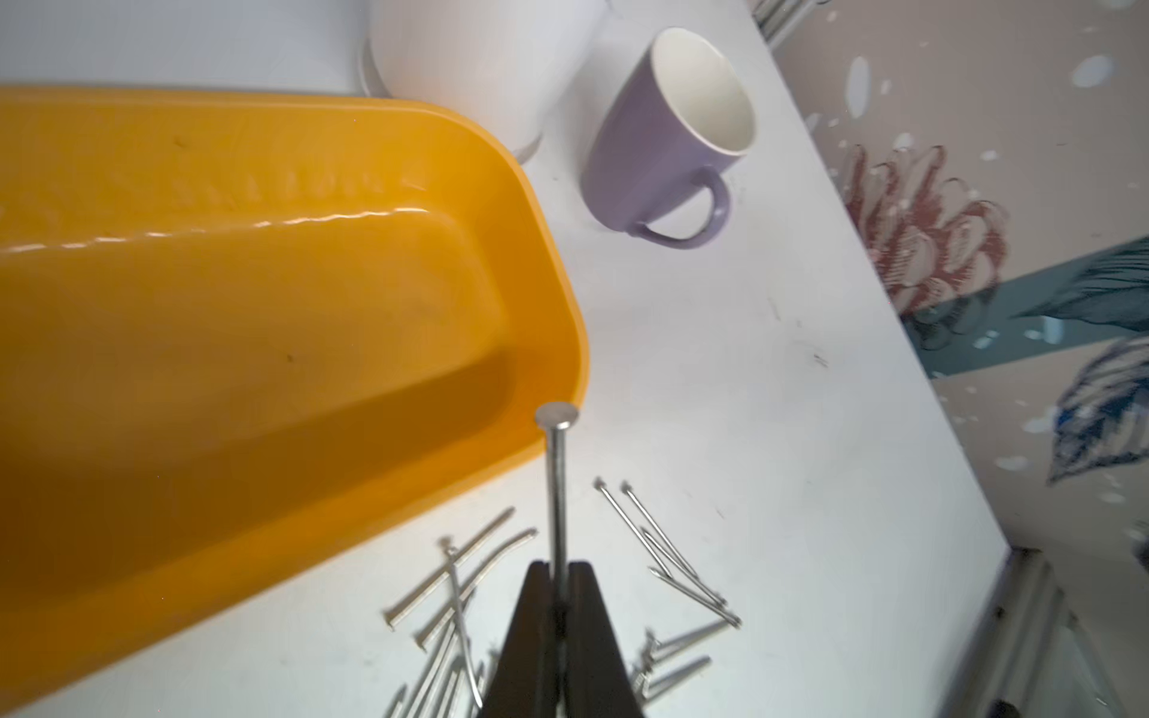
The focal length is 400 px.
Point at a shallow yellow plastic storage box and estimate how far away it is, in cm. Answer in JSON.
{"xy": [292, 335], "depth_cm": 19.5}
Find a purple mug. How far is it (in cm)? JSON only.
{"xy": [676, 133], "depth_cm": 22.2}
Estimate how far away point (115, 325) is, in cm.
16.6
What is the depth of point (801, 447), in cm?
34.6
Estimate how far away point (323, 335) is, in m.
0.20
